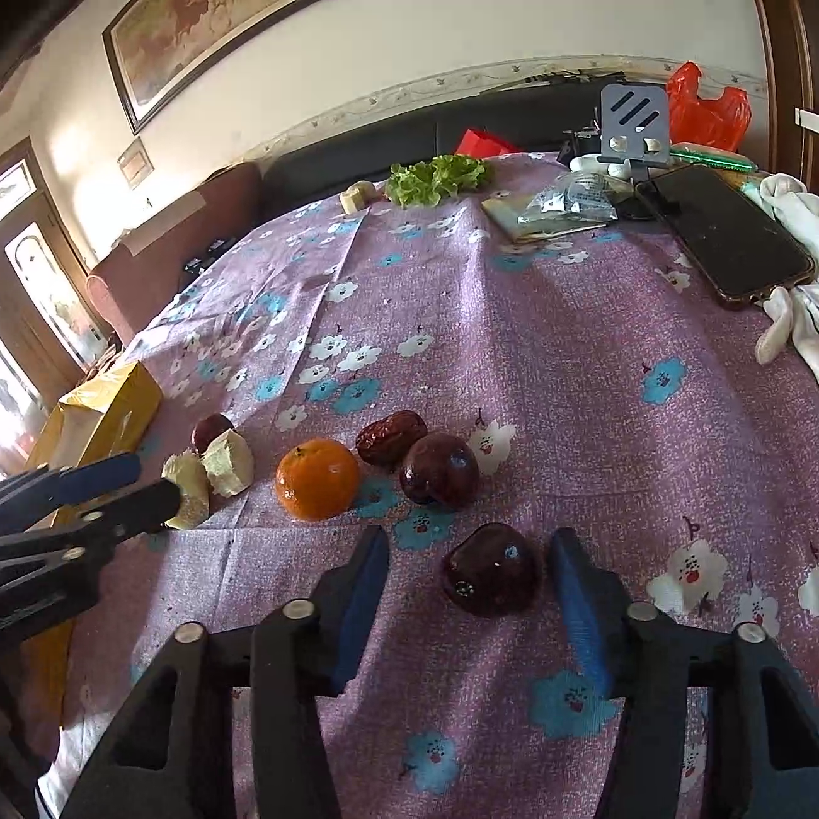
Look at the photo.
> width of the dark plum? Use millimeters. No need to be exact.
29mm
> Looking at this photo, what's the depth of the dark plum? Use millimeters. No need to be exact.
108mm
